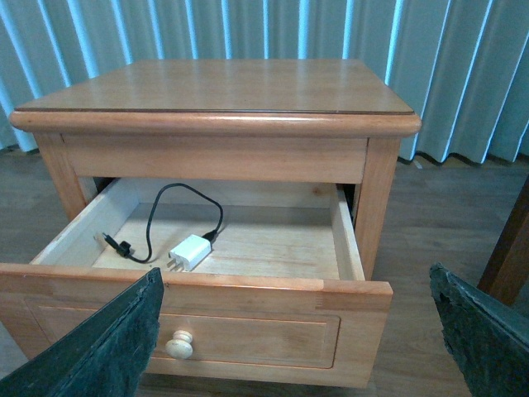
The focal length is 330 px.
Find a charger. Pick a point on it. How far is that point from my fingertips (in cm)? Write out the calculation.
Where the fingertips would meet: pixel (290, 276), depth ≈ 10.0 cm
Charger: pixel (191, 252), depth ≈ 43.9 cm
Ahead = object depth - fingertip depth = 43.9 - 10.0 = 33.9 cm
Right of the fingertips ≈ -10.6 cm
Down from the fingertips ≈ 4.4 cm
Distance = sqrt(ahead^2 + right^2 + down^2) = sqrt(33.9^2 + (-10.6)^2 + 4.4^2) = 35.8 cm
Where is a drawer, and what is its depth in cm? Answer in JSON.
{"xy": [351, 249], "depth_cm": 36.5}
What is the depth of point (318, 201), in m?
0.547
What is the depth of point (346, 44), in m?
1.210
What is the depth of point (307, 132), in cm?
36.8
